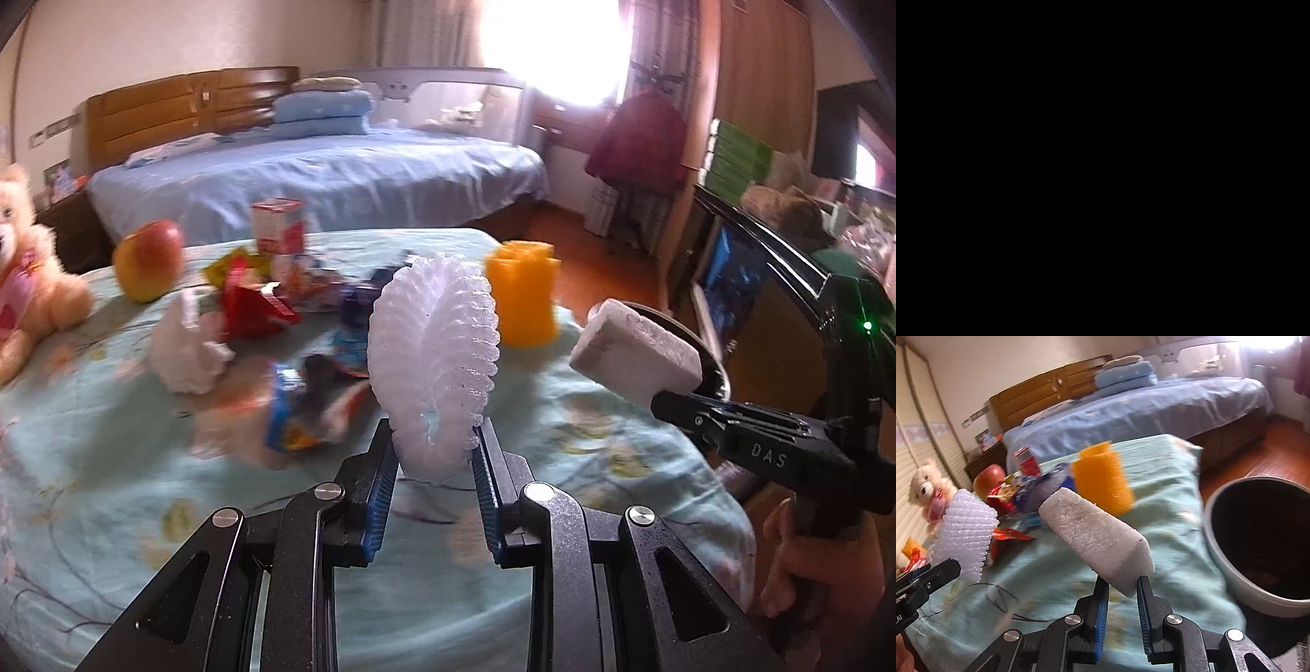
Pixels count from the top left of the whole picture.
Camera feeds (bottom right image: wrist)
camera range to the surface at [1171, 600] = 12.5 cm
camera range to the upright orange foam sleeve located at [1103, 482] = 18.7 cm
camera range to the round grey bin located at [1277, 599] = 10.1 cm
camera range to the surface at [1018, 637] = 5.9 cm
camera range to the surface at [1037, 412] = 225.8 cm
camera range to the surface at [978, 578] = 15.4 cm
